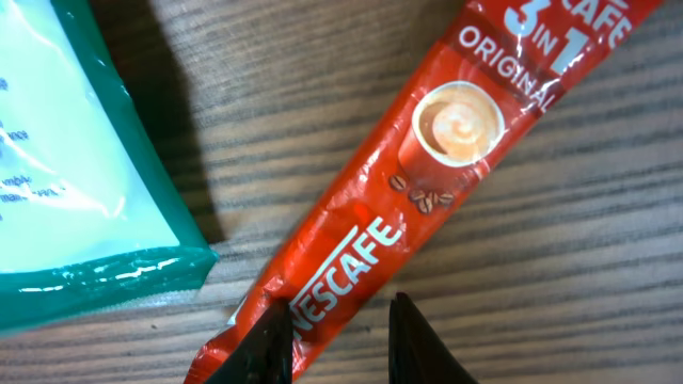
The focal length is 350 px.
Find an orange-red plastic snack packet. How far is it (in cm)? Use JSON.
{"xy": [520, 47], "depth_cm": 6.6}
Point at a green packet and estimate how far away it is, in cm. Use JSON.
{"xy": [105, 250], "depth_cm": 8.8}
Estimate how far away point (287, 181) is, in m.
0.09
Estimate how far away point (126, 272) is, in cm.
9.1
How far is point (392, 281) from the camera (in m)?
0.10
